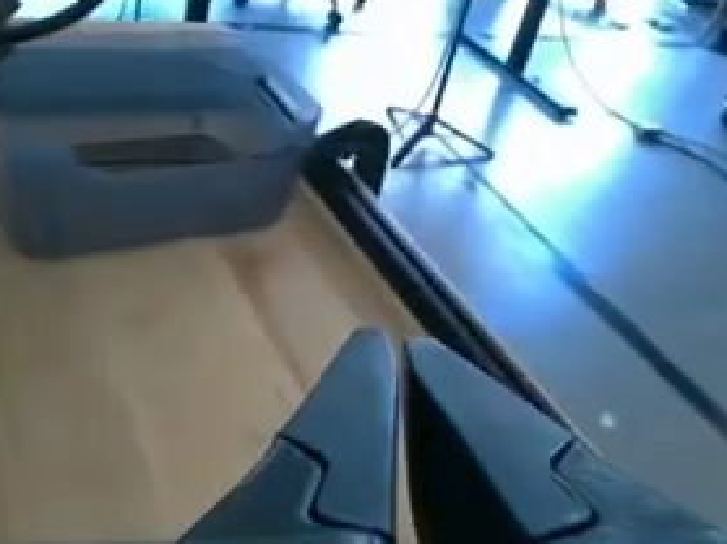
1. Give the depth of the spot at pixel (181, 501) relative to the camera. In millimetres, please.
371 mm
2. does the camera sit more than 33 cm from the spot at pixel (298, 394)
Yep
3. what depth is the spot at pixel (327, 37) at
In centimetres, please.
331.3 cm
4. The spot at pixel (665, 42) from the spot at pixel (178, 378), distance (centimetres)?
445.8 cm
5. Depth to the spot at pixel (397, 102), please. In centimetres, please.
295.8 cm
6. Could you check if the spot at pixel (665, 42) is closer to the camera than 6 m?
Yep
